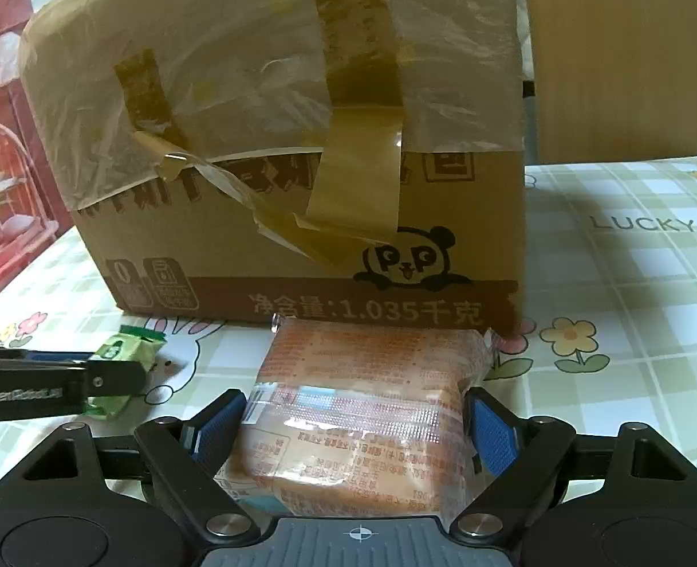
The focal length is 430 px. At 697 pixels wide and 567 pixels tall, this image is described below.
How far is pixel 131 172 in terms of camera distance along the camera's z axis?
0.708 ft

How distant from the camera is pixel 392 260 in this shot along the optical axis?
0.205 metres

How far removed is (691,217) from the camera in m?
0.269

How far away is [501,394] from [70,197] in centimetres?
29.3

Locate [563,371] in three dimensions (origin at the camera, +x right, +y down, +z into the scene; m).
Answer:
(0.104, 0.042, 0.187)

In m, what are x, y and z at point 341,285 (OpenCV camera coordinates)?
(-0.004, 0.001, 0.223)

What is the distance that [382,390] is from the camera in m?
0.132

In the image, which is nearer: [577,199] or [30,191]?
[577,199]

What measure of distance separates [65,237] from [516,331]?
0.615 meters

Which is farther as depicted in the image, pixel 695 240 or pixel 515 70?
pixel 695 240

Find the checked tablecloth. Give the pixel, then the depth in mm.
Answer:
(662, 329), 188 mm

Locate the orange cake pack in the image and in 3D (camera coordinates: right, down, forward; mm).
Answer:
(364, 403), at (5, 37, 130)

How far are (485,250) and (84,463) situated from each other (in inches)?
6.82

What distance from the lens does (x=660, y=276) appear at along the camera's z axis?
0.223 meters

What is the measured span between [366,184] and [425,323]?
0.101 meters

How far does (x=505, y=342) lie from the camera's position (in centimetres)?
21.2

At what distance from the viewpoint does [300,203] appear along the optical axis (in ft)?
0.648

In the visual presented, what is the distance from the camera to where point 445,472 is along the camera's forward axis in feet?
0.365

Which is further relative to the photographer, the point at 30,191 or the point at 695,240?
the point at 30,191
